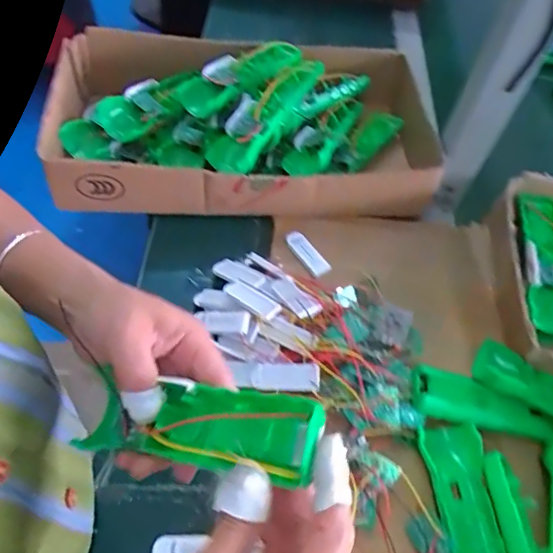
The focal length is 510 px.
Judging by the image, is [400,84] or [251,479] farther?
[400,84]

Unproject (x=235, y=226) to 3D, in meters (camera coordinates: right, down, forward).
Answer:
(-0.047, -0.056, 0.579)

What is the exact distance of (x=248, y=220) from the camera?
1.888 feet

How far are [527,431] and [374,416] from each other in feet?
0.449

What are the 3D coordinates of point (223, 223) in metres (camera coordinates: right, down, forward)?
(-0.060, -0.061, 0.586)

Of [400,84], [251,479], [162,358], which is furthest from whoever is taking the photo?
[400,84]

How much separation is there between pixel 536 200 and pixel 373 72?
0.865 feet

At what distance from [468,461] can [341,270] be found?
0.212m

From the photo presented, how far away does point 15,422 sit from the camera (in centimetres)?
28.6

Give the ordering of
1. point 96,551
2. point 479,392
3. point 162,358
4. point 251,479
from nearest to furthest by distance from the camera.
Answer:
point 251,479
point 162,358
point 96,551
point 479,392

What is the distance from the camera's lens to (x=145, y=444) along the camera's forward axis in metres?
0.286

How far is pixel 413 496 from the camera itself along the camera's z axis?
0.396m

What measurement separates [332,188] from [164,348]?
0.936 ft

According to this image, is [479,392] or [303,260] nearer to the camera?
[479,392]

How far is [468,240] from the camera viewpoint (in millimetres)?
577

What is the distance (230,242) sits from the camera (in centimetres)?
57.7

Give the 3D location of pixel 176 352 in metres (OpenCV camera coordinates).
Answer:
(-0.060, 0.045, 0.308)

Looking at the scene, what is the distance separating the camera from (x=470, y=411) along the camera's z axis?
0.432 m

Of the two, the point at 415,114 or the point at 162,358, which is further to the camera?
the point at 415,114

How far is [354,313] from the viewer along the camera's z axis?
473 millimetres

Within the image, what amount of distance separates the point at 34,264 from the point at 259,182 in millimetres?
239

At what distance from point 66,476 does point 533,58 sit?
3.050 ft

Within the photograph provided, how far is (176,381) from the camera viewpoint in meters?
0.287
